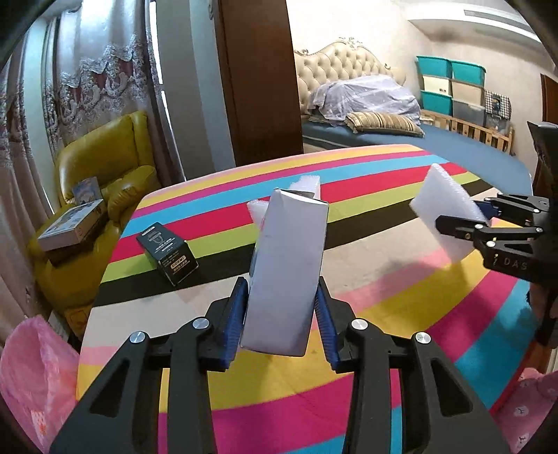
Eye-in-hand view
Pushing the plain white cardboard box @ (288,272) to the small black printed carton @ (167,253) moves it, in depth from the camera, farther
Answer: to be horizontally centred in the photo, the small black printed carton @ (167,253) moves right.
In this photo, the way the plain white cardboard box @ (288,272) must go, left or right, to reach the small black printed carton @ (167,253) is left.
